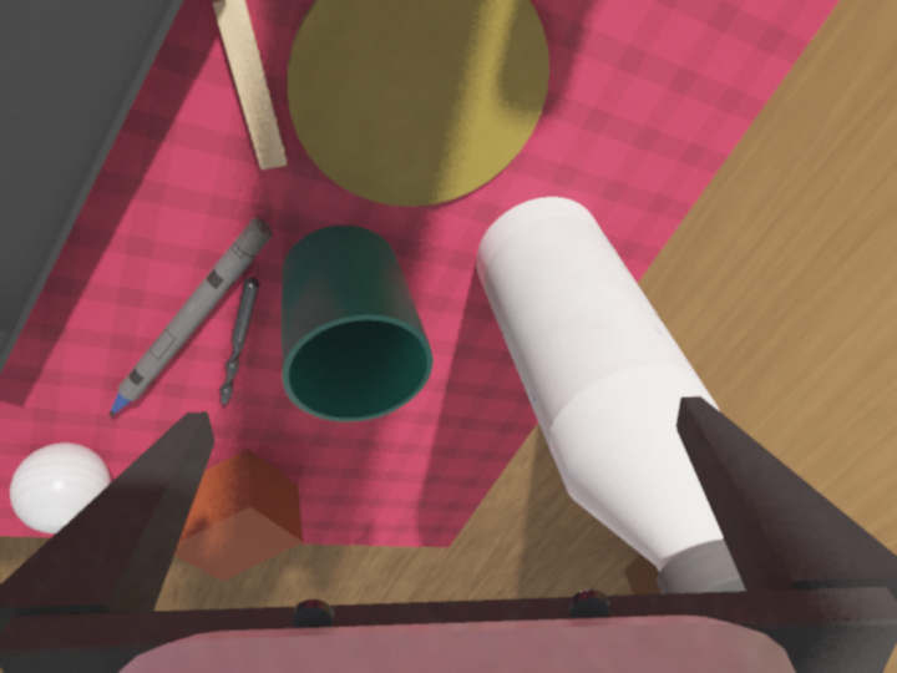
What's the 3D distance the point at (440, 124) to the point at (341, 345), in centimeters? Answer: 10.8 cm
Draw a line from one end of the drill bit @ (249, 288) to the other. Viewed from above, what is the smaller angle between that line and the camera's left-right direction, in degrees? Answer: 69°
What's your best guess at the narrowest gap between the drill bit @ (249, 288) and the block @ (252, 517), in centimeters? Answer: 4.5 cm
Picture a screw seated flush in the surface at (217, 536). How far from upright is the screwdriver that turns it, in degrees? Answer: 0°
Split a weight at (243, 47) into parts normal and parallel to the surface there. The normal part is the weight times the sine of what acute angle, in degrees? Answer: 90°
